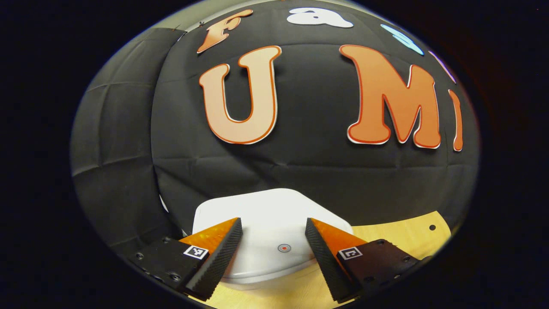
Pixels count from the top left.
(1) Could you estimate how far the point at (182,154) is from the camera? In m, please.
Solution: The point at (182,154) is at a depth of 0.489 m.
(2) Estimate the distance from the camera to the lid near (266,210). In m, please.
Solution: The z-distance from the camera to the lid near (266,210) is 0.215 m.
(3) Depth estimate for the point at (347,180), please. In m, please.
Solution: The point at (347,180) sits 0.338 m from the camera.
